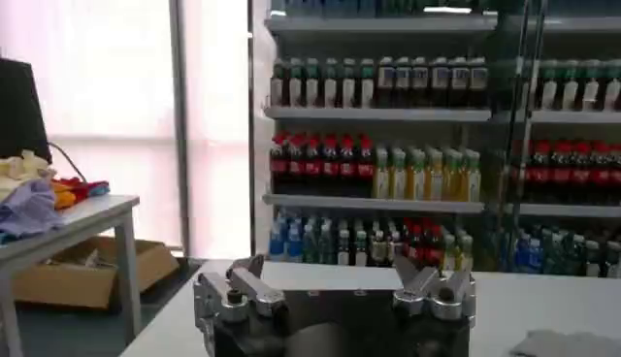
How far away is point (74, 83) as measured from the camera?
80.02 inches

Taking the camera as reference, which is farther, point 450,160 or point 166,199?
point 166,199

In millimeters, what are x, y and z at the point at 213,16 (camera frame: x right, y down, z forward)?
(-576, -984, 1881)

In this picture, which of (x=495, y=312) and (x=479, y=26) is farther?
(x=479, y=26)

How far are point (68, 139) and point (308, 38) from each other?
5.814 ft

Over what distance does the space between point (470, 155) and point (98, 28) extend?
87.57 inches

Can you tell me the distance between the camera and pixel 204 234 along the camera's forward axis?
2156 millimetres

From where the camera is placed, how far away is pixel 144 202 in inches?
84.67

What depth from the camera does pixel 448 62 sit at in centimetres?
127.1

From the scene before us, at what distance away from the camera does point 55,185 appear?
3.126 feet

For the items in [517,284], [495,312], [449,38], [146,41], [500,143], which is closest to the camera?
[495,312]

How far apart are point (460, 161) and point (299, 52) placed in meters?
0.910

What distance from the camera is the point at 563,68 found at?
1217 millimetres

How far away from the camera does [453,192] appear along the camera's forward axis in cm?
130.3

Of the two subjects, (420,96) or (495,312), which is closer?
(495,312)

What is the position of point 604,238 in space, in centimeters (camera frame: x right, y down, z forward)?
(120.3, 22.9, 130.7)

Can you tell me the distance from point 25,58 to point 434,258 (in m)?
2.669

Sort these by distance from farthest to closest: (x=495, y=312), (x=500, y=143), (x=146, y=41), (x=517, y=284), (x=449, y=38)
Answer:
(x=146, y=41) > (x=449, y=38) > (x=500, y=143) > (x=517, y=284) > (x=495, y=312)

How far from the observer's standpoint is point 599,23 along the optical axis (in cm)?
118.7

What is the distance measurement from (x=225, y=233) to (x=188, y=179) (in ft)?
1.397

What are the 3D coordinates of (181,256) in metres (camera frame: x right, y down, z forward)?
(-0.882, 0.505, 2.175)

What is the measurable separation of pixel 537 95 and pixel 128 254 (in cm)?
160.2

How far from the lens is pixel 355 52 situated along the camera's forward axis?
1.524 metres
